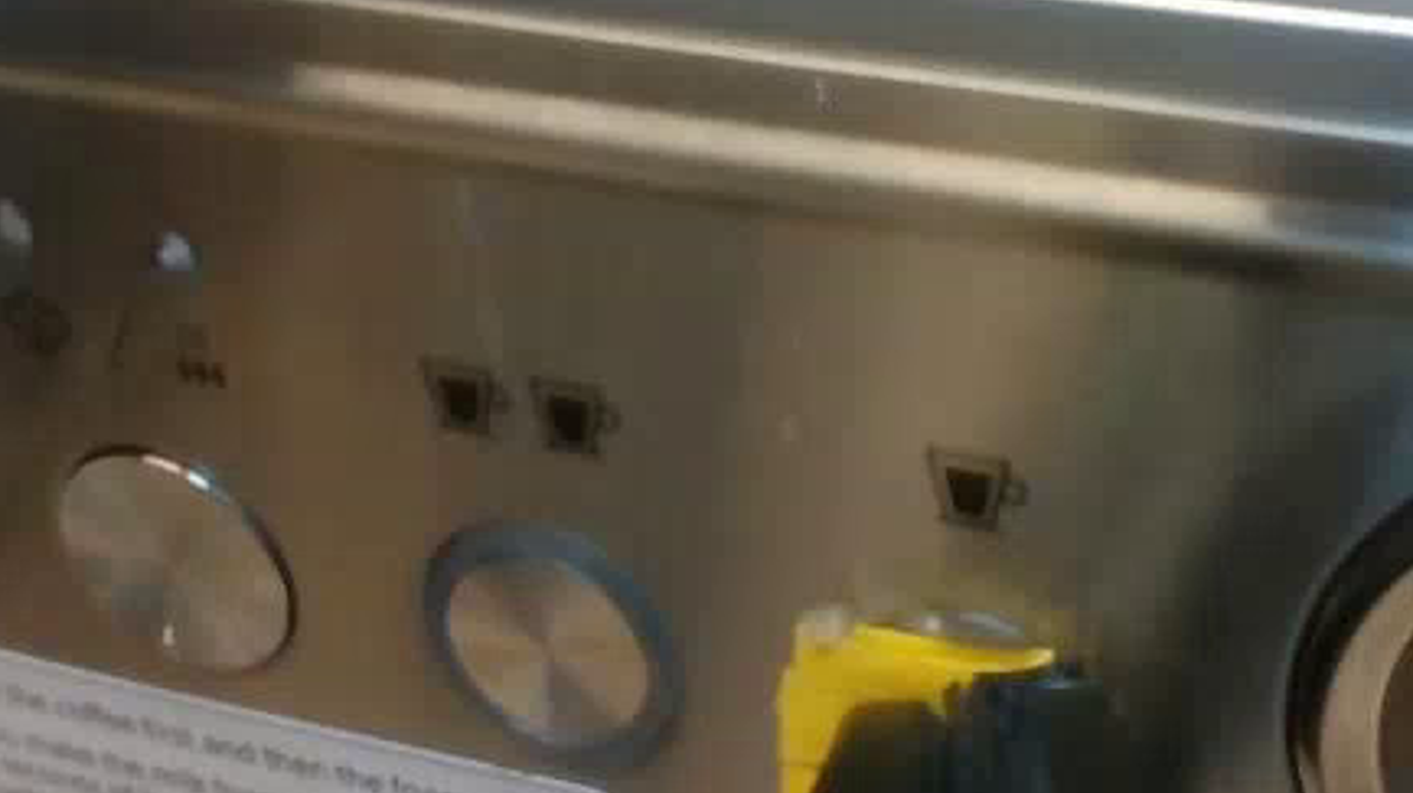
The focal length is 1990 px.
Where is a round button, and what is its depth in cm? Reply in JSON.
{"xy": [184, 569], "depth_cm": 15.4}
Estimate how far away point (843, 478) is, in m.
0.123
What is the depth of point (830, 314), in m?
0.116
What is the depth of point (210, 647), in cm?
15.9
